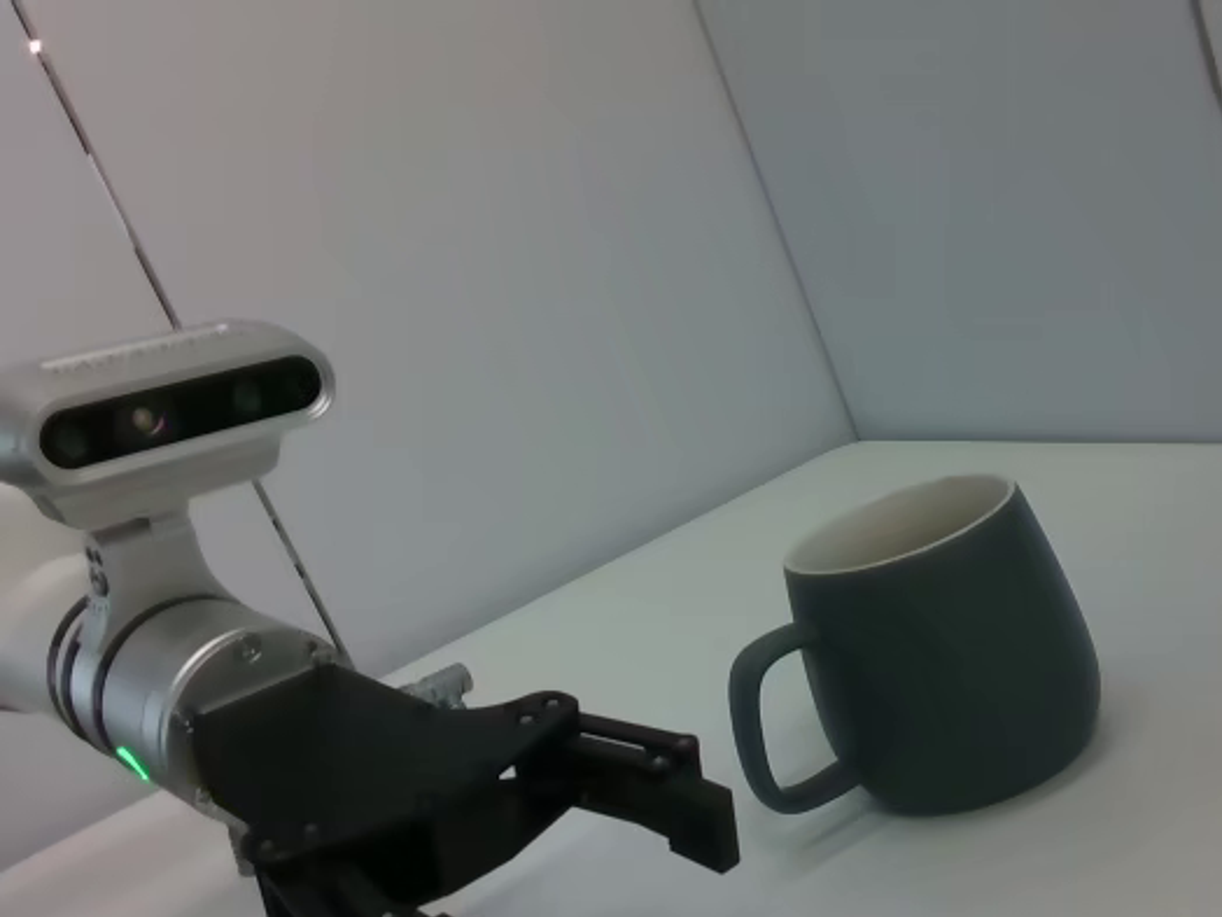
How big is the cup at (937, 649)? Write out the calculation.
True size ≈ 12.0 cm
Opposite edges: (732, 725), (1074, 600)
Size in the image = sqrt((1074 - 732)^2 + (725 - 600)^2) = 364 px
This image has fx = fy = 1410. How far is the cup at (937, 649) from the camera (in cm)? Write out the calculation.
Distance = focal length * true size / size in the image = 1410 * 12.0 / 364 = 46.5 cm
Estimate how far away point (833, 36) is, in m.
0.81
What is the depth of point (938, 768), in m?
0.45
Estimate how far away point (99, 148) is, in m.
0.77
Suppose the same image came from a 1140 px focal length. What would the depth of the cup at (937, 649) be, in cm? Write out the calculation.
Distance = focal length * true size / size in the image = 1140 * 12.0 / 364 = 37.6 cm
